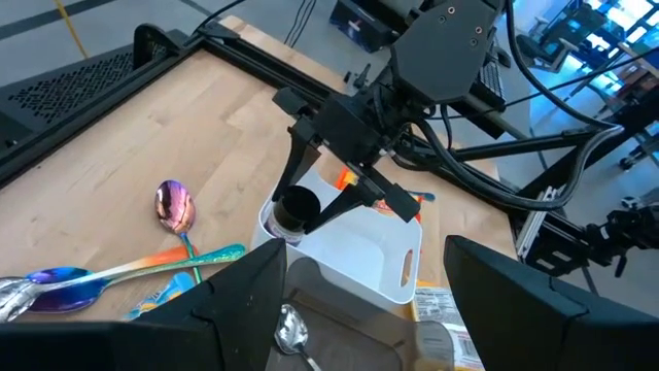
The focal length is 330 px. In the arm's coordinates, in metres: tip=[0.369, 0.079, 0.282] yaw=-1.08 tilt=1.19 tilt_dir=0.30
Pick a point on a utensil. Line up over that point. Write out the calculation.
Utensil: pixel (291, 334)
Going straight down, the gripper lands: below the image
Gap right in the image ≈ 0.062 m
Gap up in the image ≈ 0.077 m
Image right, in the arm's axes = (cos(yaw), sin(yaw)) = (cos(-1.08), sin(-1.08)) = (0.471, -0.882)
Image up, in the arm's axes = (-sin(yaw), cos(yaw)) = (0.882, 0.471)
Move = gap right · image right + gap up · image up = 0.062 · (0.471, -0.882) + 0.077 · (0.882, 0.471) = (0.097, -0.018) m
New position = tip + move = (0.369, 0.079) + (0.097, -0.018) = (0.466, 0.061) m
Length of the move = √(0.097² + (-0.018)²) = 0.099 m
Lined up to begin with (within 0.02 m)? 0.099 ≥ 0.02, so no
